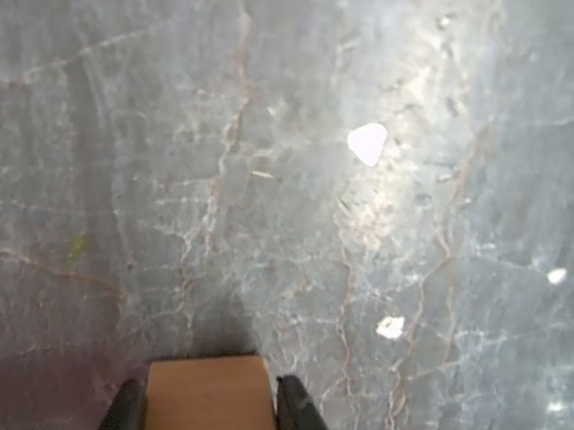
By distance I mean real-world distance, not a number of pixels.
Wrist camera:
A straight line from the spot at (436, 376) to the spot at (434, 140) would be 64 mm long.
The distance of the spot at (312, 199) from the spot at (563, 223) is about 63 mm.
Of the two, the spot at (434, 140) and the spot at (436, 376), the one nearest the camera is the spot at (434, 140).
